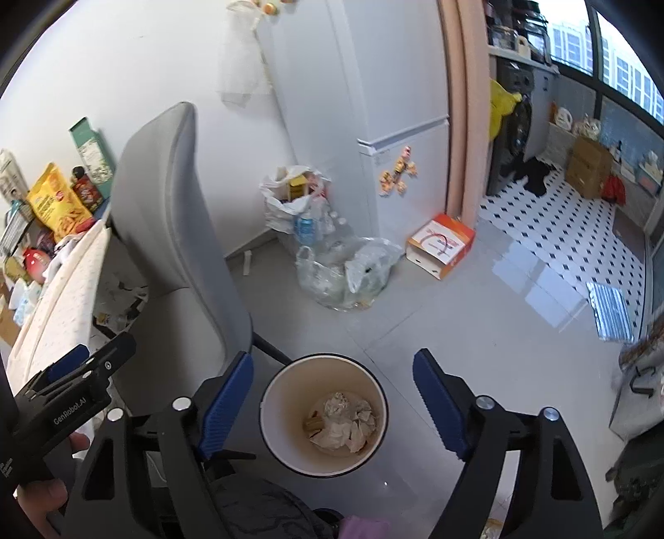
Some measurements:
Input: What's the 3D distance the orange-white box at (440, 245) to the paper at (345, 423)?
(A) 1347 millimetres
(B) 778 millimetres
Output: (B) 778 millimetres
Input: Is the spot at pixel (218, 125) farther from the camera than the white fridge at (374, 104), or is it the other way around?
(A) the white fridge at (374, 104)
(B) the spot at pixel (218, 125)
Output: (B) the spot at pixel (218, 125)
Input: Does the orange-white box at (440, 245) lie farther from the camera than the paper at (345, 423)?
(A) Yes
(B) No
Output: (A) Yes
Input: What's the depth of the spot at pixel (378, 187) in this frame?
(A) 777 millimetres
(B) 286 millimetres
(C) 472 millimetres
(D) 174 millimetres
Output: (A) 777 millimetres
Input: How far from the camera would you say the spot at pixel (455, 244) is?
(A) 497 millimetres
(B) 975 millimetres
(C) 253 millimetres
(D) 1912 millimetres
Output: (B) 975 millimetres
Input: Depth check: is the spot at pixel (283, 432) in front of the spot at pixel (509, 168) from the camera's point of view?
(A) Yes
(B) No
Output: (A) Yes
